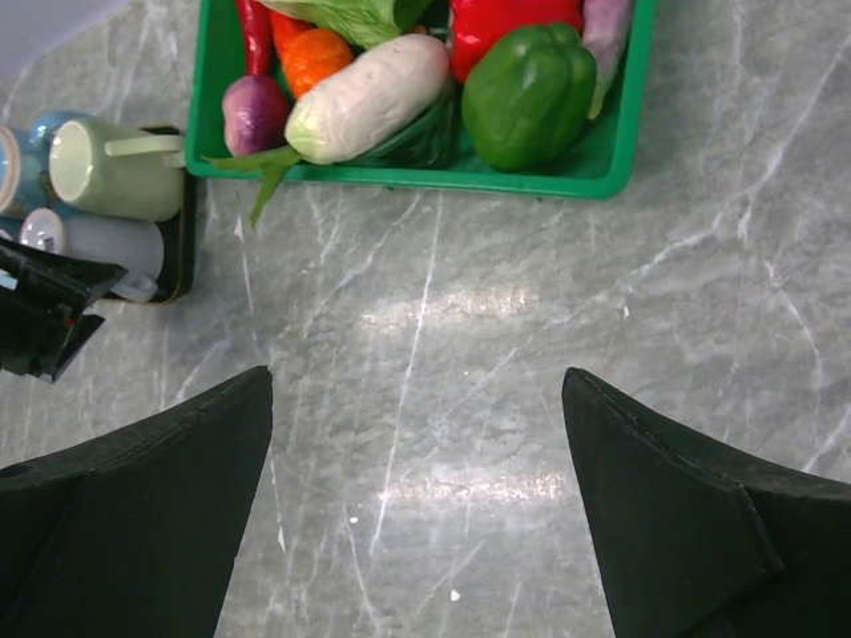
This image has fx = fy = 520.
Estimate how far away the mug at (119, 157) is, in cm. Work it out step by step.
Actual size: about 8.5 cm
Edge pixels: (108, 216), (126, 126)
Apparent size = sqrt((126 - 108)^2 + (216 - 126)^2) = 92 px
Depth = focal length * actual size / apparent size = 520 * 8.5 / 92 = 48.0 cm
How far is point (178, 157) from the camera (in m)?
0.50
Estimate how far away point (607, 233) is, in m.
0.37
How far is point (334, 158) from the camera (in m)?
0.36
